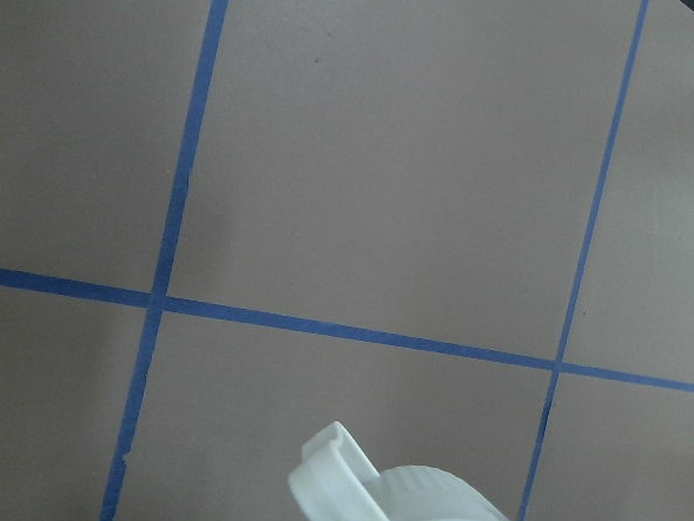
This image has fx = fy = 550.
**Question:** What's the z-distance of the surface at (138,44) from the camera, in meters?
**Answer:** 0.329 meters.

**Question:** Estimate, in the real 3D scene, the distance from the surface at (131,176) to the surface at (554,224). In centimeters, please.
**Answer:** About 37.8 centimeters, straight-line.

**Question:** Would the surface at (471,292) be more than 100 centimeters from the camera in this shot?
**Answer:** No.

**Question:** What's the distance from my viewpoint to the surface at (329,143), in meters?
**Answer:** Maybe 0.398 meters.

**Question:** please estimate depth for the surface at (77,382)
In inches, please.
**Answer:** That's 13.0 inches.

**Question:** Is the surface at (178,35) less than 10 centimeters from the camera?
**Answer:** No.

